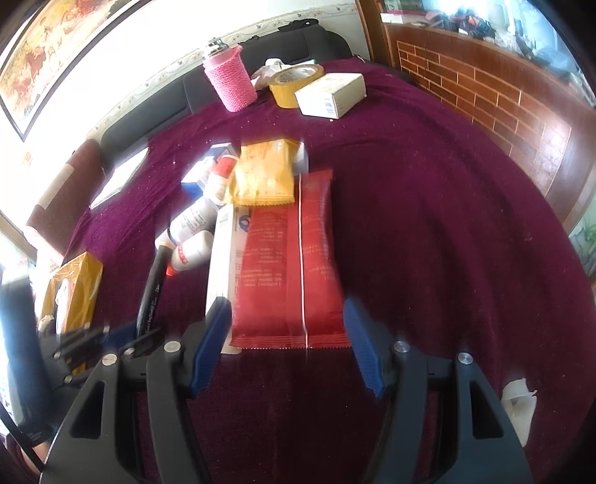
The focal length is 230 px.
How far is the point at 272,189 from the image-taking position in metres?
0.179

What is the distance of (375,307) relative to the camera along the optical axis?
138 mm

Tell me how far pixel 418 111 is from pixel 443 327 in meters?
0.274

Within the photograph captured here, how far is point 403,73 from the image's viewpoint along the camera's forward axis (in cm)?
78.5

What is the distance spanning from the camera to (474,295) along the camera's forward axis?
11.4 cm

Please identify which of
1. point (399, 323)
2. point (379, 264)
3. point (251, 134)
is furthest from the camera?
point (251, 134)

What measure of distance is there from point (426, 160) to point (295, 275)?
177 millimetres

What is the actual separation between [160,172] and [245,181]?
1.006ft

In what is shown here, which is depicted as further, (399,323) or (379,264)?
(379,264)

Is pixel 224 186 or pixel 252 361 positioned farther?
pixel 224 186

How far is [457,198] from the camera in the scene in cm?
15.6

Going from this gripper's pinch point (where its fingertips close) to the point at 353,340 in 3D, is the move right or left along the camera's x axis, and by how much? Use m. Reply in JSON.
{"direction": "right", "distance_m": 0.029}

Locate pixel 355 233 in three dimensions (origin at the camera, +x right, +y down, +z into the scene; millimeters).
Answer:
(54, -9, 174)

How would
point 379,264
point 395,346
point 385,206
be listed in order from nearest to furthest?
point 395,346 < point 379,264 < point 385,206

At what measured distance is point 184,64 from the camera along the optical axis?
3.534 feet

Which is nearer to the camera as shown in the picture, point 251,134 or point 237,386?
point 237,386

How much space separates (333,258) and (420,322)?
0.074 m

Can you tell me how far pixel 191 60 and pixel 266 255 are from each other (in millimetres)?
1662

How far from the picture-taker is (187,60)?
3.478 feet

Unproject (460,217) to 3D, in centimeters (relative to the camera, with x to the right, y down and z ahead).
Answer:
(14.1, -2.2, 14.6)

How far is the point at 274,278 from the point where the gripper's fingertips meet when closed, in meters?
0.028

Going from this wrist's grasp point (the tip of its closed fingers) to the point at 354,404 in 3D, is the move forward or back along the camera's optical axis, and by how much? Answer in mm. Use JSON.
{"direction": "back", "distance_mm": 22}

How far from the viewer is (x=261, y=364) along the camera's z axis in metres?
0.141

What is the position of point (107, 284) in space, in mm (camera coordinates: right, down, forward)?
(-261, 58, 256)

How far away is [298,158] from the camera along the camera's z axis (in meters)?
0.213

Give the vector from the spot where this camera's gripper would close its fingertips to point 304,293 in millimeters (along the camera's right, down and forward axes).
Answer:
(10, -6, 11)

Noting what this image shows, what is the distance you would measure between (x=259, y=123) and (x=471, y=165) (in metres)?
0.324
